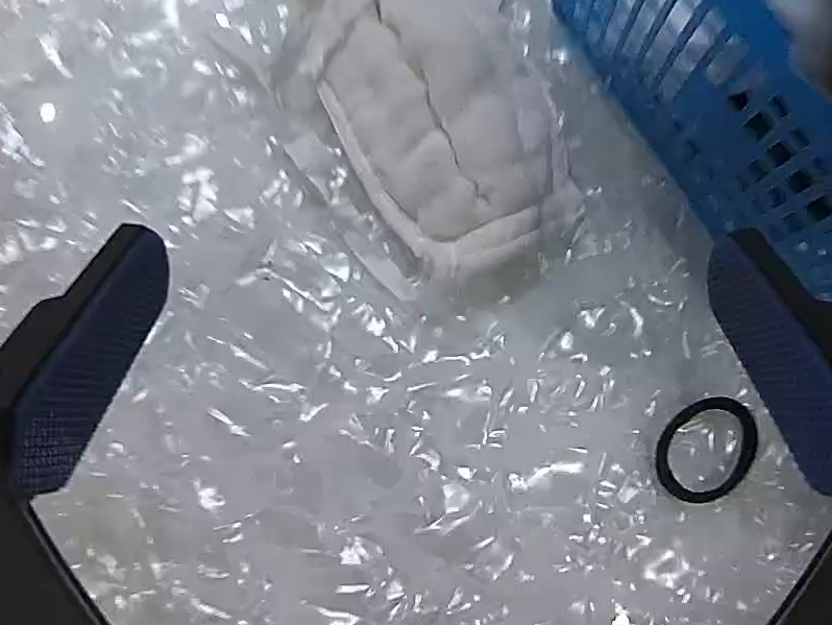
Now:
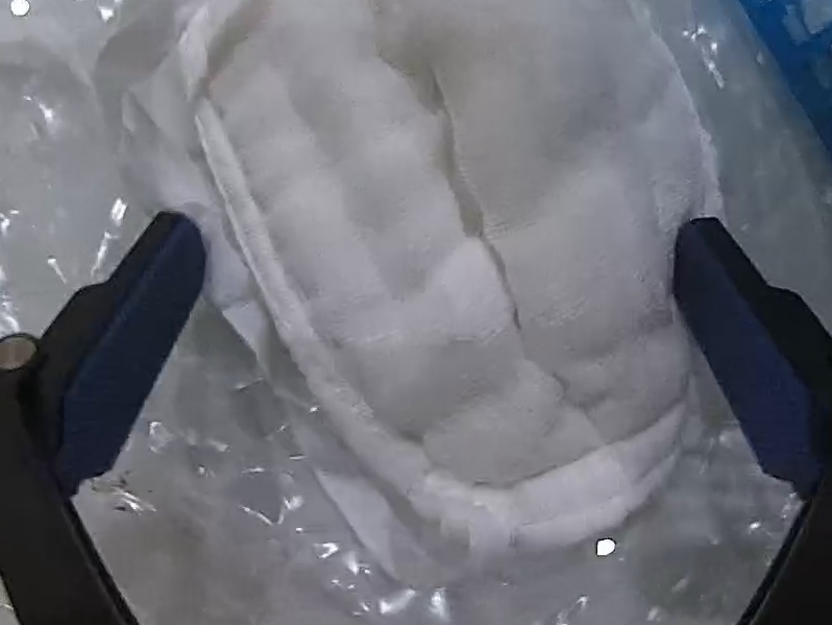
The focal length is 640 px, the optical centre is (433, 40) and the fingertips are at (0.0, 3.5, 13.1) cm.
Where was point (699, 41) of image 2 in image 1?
[552, 59]
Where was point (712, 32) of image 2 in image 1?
[560, 55]
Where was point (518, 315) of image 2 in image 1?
[456, 158]
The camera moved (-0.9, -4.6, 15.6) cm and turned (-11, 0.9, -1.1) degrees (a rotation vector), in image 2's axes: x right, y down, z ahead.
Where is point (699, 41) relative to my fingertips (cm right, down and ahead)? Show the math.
In image 1: (552, 59)
Lens distortion: too large to triangulate
Depth by eye ≈ 13.6 cm
Right of the camera ≈ 6.0 cm
Down from the camera ≈ 0.0 cm
From the fingertips = (right, down, depth) - fingertips = (6.0, 0.0, 13.6) - (0.0, 3.5, 13.1) = (6.0, -3.5, 0.5) cm
Is that point where the fingertips would close? no
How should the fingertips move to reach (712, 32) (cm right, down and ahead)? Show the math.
In image 1: (560, 55)
Lens distortion: too large to triangulate
Depth by eye ≈ 13.7 cm
Right of the camera ≈ 6.4 cm
Down from the camera ≈ -0.2 cm
From the fingertips = (right, down, depth) - fingertips = (6.4, -0.2, 13.7) - (0.0, 3.5, 13.1) = (6.4, -3.7, 0.6) cm
Is that point where the fingertips would close? no
